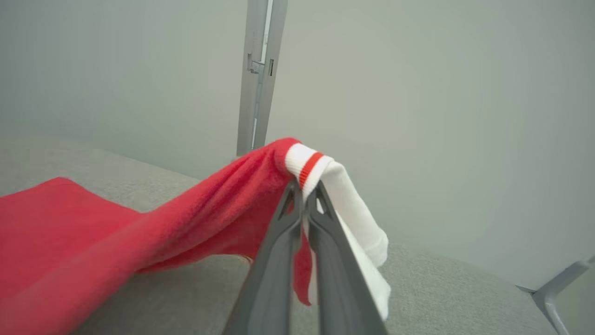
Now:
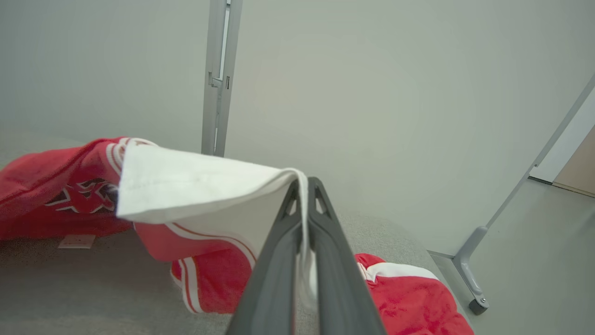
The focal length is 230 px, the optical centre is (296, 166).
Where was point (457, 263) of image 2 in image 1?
[539, 301]
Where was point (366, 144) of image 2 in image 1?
[447, 151]
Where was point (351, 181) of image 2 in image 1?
[419, 196]
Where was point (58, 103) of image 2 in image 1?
[83, 89]
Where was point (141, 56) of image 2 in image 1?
[168, 34]
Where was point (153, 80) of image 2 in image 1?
[182, 64]
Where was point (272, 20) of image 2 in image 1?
out of view
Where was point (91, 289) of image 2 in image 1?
out of view
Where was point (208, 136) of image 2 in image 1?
[245, 129]
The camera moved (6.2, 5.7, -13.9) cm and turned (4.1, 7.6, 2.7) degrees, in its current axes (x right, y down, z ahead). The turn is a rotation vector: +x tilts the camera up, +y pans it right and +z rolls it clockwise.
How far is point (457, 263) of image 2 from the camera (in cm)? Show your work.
Match in image 1: (539, 301)
Lens distortion: too large to triangulate
Estimated depth ≈ 87.3 cm
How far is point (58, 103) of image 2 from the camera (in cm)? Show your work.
Match in image 1: (83, 89)
Lens distortion: too large to triangulate
Estimated depth ≈ 69.7 cm
